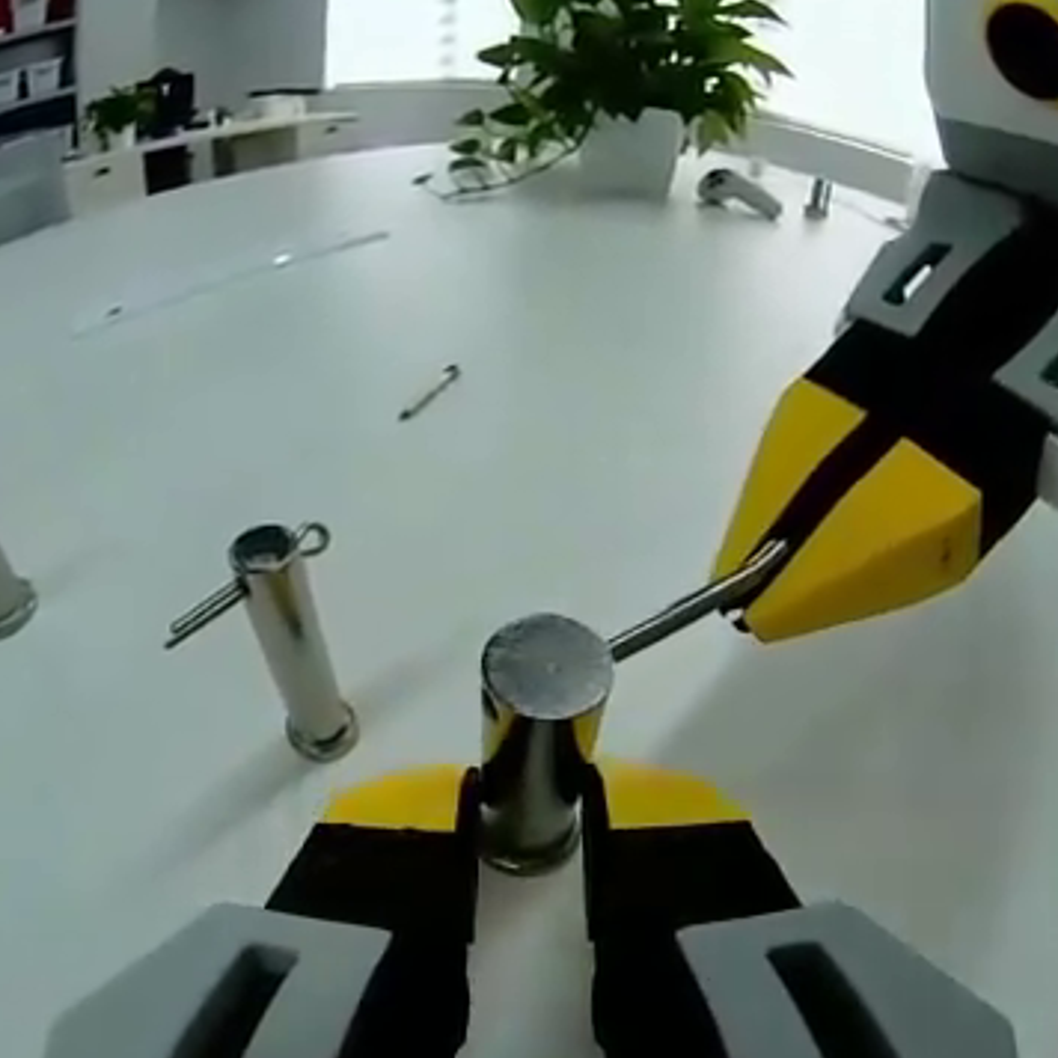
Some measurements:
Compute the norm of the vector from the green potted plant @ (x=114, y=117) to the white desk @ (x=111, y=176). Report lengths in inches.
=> Between the green potted plant @ (x=114, y=117) and the white desk @ (x=111, y=176), the distance is 22.4 in.
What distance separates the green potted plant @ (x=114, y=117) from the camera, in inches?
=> The green potted plant @ (x=114, y=117) lies at roughly 85.2 in from the camera.
